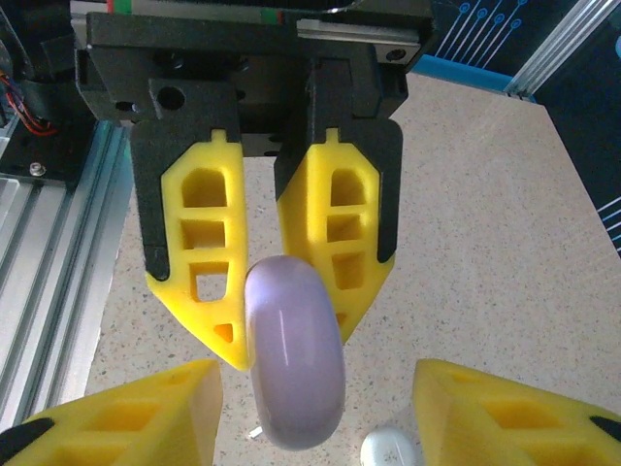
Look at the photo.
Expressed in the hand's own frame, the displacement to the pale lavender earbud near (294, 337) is 0.5 cm to the left, 1.6 cm up and 0.4 cm back.
